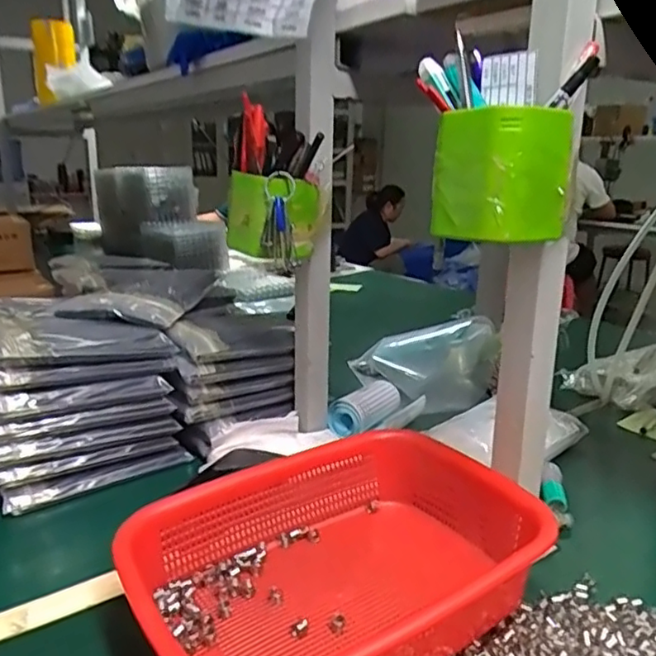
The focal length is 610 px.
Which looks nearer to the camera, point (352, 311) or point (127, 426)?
point (127, 426)

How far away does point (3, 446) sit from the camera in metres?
0.589

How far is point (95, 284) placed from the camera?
900 millimetres

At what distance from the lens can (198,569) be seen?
19.06 inches

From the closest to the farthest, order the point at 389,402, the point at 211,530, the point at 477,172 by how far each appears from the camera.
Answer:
the point at 477,172 < the point at 211,530 < the point at 389,402

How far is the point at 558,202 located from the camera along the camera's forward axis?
1.312 feet

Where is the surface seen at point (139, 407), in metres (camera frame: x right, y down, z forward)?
(-0.204, 0.086, 0.661)

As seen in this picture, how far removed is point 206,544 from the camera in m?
0.491

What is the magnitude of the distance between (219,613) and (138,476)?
263mm

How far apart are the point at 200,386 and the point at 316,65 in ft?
1.203

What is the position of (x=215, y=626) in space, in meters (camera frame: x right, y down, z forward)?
(-0.079, 0.210, 0.430)

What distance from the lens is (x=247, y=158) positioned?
0.610m

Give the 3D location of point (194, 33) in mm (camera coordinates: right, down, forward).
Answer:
(-192, -424, 880)

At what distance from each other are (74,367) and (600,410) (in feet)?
2.237

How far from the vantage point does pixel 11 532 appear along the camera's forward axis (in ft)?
1.996

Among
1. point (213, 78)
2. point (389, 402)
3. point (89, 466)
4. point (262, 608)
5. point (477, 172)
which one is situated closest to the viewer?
point (477, 172)

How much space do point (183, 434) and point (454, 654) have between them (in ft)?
1.279

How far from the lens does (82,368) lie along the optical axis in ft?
2.066

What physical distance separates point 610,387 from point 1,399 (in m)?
0.764

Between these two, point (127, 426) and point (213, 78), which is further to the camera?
point (213, 78)

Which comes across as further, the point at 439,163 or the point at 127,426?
the point at 127,426

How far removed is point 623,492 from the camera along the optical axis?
69.1 cm

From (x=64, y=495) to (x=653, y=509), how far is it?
24.82 inches
